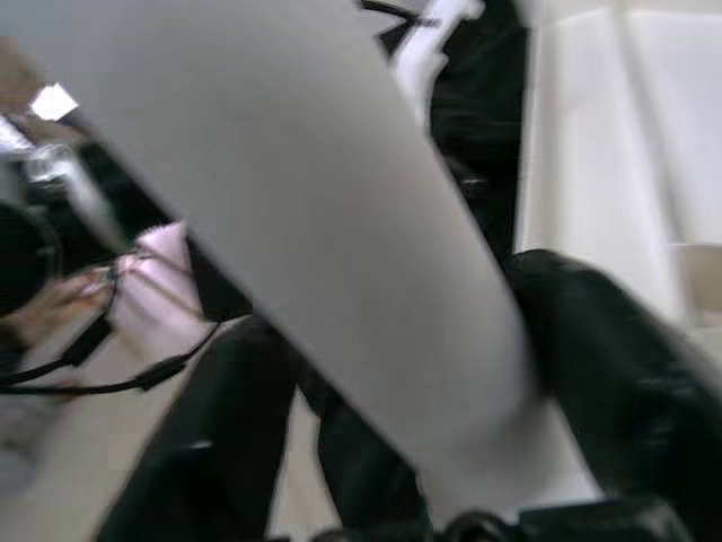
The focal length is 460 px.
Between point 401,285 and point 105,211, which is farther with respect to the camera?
point 105,211

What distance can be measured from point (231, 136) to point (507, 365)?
5.6 centimetres

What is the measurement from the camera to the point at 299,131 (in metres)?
0.07

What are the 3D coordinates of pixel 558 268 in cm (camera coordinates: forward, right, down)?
(7.7, 3.3, 0.0)

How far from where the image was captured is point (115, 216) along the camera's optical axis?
25.0 centimetres

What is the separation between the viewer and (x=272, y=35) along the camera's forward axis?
6.3 cm

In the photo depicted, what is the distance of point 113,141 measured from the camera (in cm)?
6.1

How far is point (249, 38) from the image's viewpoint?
0.206 feet

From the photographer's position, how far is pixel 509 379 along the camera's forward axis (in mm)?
77

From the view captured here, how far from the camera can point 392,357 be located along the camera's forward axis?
68 mm

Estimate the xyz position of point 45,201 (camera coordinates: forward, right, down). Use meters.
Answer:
(0.233, -0.162, -0.033)

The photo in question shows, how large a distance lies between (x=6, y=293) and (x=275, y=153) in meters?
0.24

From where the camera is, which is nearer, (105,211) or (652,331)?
(652,331)

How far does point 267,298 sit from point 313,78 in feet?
0.10

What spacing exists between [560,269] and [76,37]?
7.7 cm

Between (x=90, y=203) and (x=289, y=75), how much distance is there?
222 mm

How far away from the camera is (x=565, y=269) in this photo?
3.00 inches

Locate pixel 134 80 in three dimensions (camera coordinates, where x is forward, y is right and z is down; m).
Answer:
(0.060, -0.030, -0.024)

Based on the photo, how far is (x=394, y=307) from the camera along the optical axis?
64mm

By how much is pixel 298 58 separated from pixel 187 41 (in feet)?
0.05
